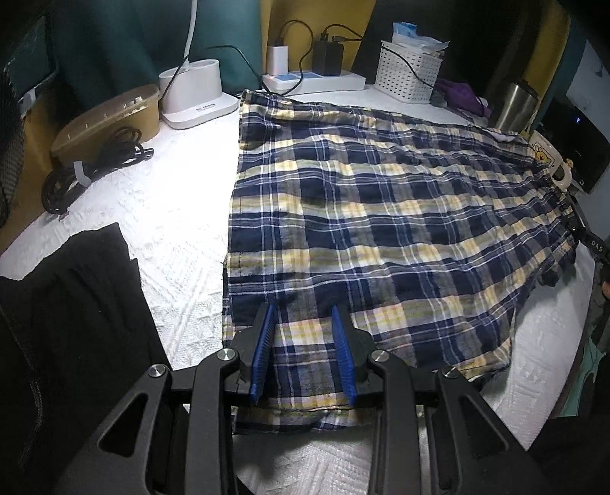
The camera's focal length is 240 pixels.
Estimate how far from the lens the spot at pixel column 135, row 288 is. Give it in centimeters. 12.0 cm
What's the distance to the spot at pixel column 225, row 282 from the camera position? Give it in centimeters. 13.0 cm
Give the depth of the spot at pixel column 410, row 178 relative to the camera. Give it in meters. 0.182 m
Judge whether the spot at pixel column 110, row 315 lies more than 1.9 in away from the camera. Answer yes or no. Yes
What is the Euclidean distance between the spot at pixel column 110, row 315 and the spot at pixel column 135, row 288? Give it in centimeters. 2.6 cm
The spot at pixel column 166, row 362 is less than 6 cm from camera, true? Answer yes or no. No
